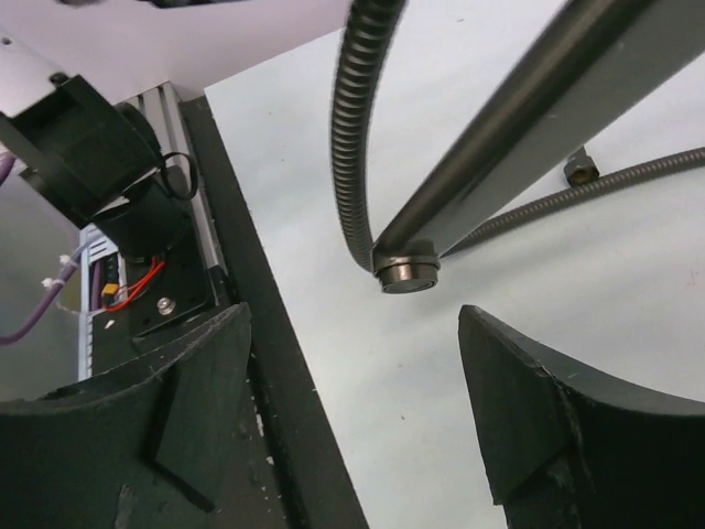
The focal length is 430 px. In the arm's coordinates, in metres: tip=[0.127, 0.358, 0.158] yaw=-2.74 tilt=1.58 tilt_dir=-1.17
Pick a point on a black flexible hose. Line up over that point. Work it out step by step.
Black flexible hose: pixel (686, 160)
Where the gripper would land: (411, 443)
Gap right in the image ≈ 0.227 m
Gap up in the image ≈ 0.183 m
Image right, in the arm's axes = (cos(yaw), sin(yaw)) = (cos(-2.74), sin(-2.74)) = (-0.920, -0.391)
Image up, in the arm's axes = (-sin(yaw), cos(yaw)) = (0.391, -0.920)
Move = gap right × image right + gap up × image up = 0.227 × (-0.920, -0.391) + 0.183 × (0.391, -0.920) = (-0.137, -0.257) m
Target = tip + move = (0.127, 0.358) + (-0.137, -0.257) = (-0.010, 0.101) m
Distance to move = √((-0.137)² + (-0.257)²) = 0.291 m
Lined up to begin with (within 0.02 m)? 0.291 ≥ 0.02, so no
